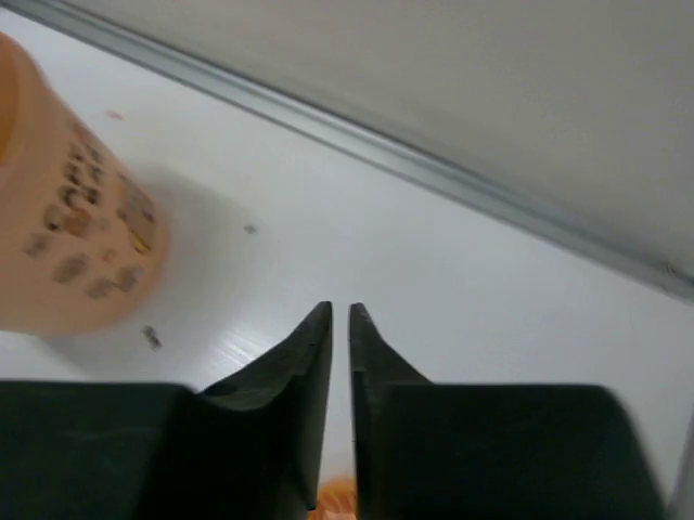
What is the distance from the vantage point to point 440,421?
3.8 centimetres

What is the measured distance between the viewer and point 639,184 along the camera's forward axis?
0.413 m

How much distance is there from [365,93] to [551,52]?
0.221 meters

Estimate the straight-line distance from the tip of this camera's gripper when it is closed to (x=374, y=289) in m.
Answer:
0.337

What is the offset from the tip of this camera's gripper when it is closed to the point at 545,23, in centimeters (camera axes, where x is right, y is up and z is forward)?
(15.0, 19.7, 17.0)

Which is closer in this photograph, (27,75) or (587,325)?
(27,75)

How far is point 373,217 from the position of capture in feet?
1.686

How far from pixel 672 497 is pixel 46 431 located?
0.148 ft

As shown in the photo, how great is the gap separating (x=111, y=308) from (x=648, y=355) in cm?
57.5

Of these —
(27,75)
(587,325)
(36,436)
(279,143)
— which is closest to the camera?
(36,436)

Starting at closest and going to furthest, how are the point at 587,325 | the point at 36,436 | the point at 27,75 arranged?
the point at 36,436
the point at 27,75
the point at 587,325

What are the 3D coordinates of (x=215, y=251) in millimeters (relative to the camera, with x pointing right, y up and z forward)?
(-169, 6, 509)

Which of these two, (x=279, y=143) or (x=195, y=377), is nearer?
(x=195, y=377)

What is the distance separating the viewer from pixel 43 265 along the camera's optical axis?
0.339 meters

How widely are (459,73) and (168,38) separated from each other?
1.457 feet

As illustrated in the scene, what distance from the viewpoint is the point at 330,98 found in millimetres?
546

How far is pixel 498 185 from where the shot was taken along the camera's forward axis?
51.8cm

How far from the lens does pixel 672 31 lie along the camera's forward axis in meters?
0.282

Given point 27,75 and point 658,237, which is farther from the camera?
point 658,237

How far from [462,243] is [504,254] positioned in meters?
0.050

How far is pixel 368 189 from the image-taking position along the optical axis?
52.7 centimetres

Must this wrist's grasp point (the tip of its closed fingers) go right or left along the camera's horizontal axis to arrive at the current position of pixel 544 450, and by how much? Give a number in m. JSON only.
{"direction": "right", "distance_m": 0.020}

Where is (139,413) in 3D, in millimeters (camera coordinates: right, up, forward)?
(-20, -15, 40)

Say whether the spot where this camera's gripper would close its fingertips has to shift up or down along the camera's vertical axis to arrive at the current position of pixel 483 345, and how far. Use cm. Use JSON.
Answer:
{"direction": "down", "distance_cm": 7.6}

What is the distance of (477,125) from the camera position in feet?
1.492

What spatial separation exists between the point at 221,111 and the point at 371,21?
264mm

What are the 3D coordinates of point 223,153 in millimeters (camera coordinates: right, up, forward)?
(-173, 135, 553)
